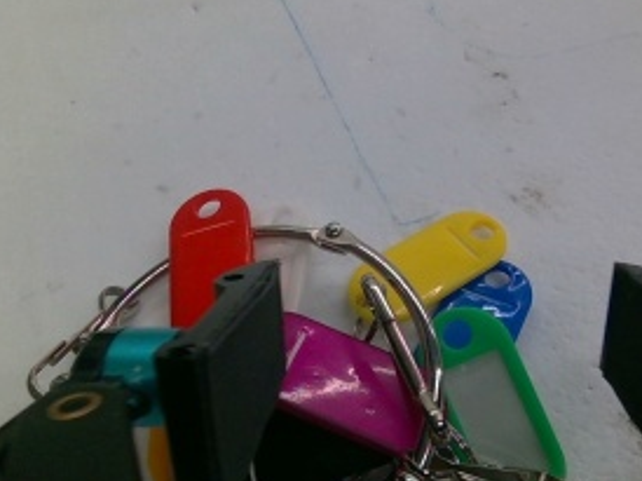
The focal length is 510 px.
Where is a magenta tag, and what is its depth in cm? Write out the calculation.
Pixel: (338, 381)
Opposite edges: (330, 428), (365, 343)
Size in pixels = sqrt((365 - 330)^2 + (428 - 343)^2) = 92 px
Actual size ≈ 1.9 cm
Distance from the camera = focal length * actual size / size in pixels = 510 * 1.9 / 92 = 10.5 cm
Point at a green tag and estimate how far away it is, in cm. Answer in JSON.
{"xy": [497, 395], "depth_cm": 11.5}
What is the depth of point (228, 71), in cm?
18.3
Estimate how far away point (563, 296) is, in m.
0.14
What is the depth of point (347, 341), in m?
0.11
